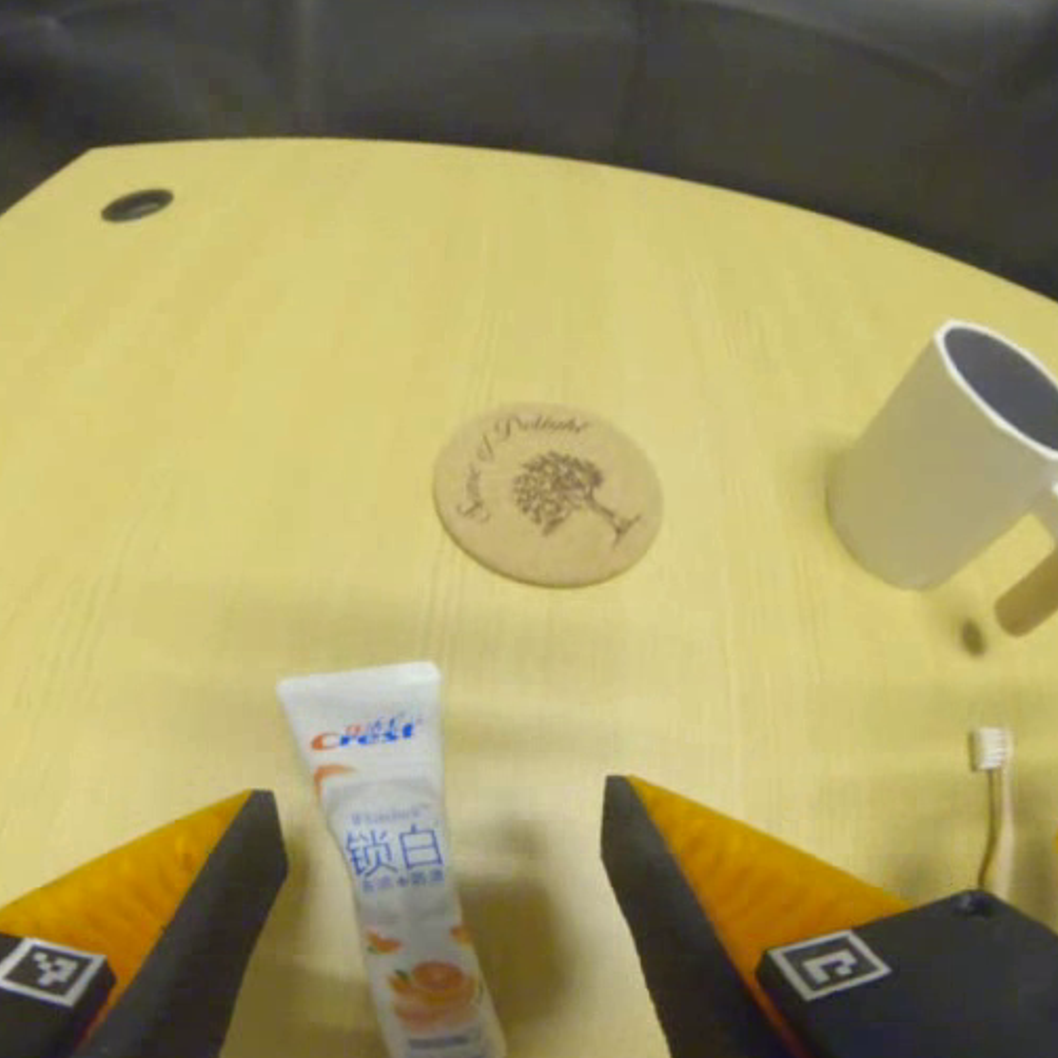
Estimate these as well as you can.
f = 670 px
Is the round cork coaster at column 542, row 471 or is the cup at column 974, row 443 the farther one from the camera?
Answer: the round cork coaster
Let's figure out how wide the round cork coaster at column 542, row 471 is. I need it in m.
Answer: 0.095 m
